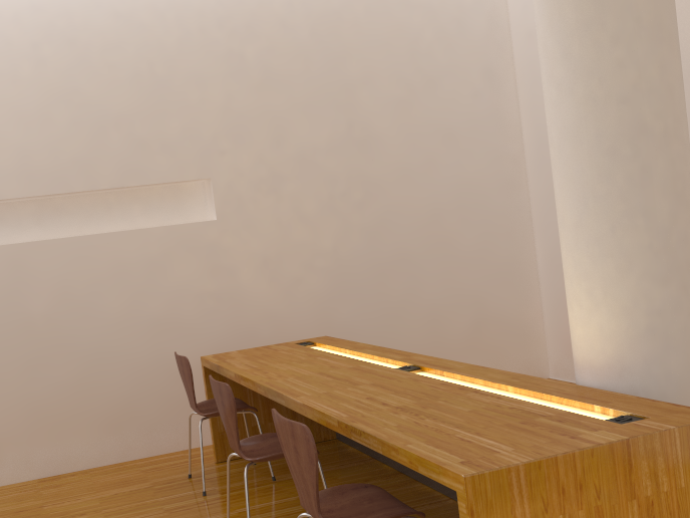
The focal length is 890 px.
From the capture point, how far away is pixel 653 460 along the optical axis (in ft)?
7.17

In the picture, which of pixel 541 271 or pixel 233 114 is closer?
pixel 233 114

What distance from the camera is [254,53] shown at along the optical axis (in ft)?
18.5

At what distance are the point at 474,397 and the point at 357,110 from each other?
3309mm

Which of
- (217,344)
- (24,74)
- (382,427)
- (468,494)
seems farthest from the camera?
(217,344)

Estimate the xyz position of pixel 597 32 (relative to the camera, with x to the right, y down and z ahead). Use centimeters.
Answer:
(76, -68, 272)

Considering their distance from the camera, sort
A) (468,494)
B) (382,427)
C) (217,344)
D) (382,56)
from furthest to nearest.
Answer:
(382,56) → (217,344) → (382,427) → (468,494)

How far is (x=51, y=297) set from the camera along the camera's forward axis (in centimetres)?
518

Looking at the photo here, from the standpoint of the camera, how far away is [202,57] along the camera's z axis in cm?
551

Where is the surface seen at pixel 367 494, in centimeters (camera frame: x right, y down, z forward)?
(7, 73, 275)

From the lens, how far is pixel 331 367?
393cm

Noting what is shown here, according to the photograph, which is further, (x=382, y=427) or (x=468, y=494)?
(x=382, y=427)

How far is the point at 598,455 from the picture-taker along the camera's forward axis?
213 centimetres

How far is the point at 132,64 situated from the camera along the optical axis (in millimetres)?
5368

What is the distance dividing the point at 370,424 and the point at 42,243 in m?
3.16

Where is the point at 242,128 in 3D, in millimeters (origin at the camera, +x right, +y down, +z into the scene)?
(-645, -813, 5588)

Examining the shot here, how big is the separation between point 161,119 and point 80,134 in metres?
0.49

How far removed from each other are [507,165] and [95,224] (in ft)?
9.22

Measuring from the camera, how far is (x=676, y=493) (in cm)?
221

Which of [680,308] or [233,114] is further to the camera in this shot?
[233,114]

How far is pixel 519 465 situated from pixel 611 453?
0.25 meters

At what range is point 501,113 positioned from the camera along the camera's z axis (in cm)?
622

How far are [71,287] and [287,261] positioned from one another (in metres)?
1.34
